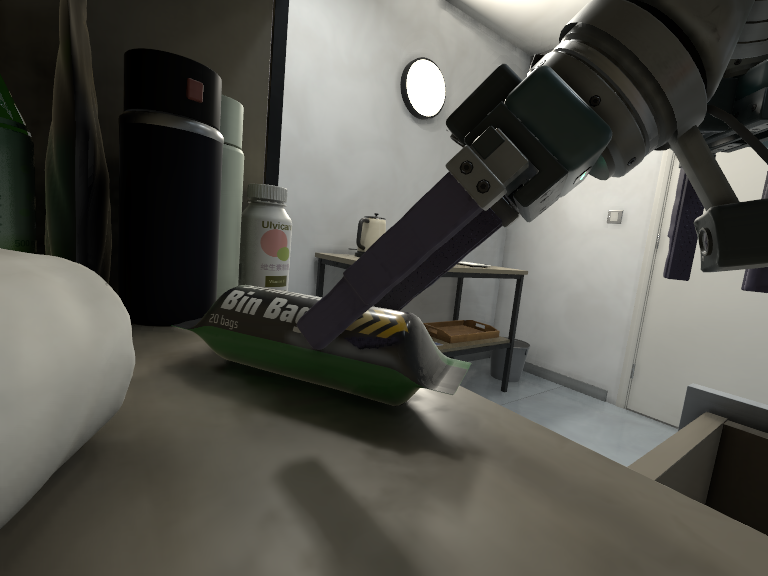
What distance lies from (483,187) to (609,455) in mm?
2118

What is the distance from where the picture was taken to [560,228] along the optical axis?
2705 millimetres

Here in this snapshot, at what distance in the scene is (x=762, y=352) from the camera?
1885mm

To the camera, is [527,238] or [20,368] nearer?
[20,368]

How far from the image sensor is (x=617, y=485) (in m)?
0.159

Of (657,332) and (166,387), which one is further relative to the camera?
(657,332)

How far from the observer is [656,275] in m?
2.244

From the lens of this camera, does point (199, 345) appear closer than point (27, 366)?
No

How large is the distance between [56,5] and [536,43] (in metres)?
3.112

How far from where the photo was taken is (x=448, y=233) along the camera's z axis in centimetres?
14.5

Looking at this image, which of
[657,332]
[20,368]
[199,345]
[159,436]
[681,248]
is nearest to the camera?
[20,368]

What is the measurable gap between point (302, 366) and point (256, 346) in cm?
3.3

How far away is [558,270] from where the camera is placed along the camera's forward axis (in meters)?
2.717

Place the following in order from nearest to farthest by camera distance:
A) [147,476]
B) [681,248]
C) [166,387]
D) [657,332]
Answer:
[147,476]
[166,387]
[681,248]
[657,332]

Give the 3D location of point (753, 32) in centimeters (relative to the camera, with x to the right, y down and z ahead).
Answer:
(14.6, -10.1, 14.8)

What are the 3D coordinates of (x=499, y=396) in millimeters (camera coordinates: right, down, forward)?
(728, 684, 2374)

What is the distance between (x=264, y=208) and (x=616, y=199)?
2.601 metres

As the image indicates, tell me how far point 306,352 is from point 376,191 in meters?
2.133

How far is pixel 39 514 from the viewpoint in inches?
4.53

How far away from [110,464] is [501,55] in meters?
3.230

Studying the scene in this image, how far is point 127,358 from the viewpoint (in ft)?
0.481

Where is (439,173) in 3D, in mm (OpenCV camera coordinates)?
(373, -769, 2530)

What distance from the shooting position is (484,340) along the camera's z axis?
2330 millimetres
